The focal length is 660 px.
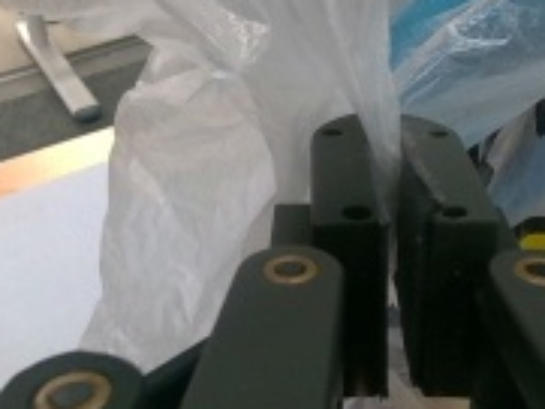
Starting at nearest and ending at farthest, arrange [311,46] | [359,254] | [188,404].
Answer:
[188,404]
[359,254]
[311,46]

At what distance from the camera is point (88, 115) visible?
64.14 inches

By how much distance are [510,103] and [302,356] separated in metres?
0.091

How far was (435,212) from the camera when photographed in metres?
0.083

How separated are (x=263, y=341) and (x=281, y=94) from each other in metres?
0.068

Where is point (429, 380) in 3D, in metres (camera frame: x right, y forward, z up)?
(0.021, 0.087, -0.024)

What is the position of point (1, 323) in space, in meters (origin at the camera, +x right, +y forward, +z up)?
(-0.157, 0.400, -0.069)

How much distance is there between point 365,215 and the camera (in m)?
0.086

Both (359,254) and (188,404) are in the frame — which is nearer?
(188,404)

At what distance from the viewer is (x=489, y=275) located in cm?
7.5

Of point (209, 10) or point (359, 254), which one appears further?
point (209, 10)

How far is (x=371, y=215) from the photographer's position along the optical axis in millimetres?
84

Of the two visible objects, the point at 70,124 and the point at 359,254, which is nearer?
the point at 359,254

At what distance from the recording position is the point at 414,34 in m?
0.125

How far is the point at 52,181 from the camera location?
492mm

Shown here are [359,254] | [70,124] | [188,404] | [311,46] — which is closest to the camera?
[188,404]

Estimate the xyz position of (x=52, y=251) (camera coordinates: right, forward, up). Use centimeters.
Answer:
(-14.1, 44.0, -3.0)

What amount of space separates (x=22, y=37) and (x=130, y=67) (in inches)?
13.02

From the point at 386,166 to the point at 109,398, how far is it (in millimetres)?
56

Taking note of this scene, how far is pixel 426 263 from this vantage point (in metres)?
0.083

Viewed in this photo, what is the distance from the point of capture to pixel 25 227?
1.499 feet

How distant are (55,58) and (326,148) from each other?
181.5cm

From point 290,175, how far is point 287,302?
60 mm
